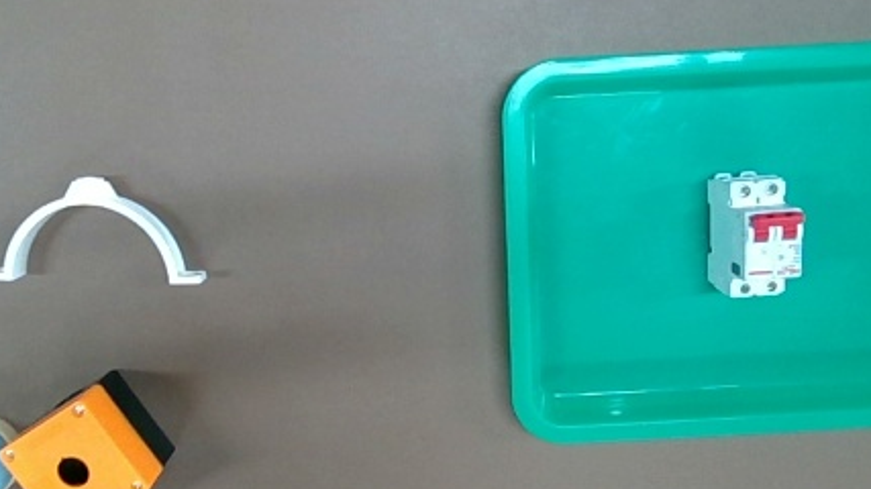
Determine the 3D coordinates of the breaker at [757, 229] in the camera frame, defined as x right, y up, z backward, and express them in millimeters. (212, 18, -481)
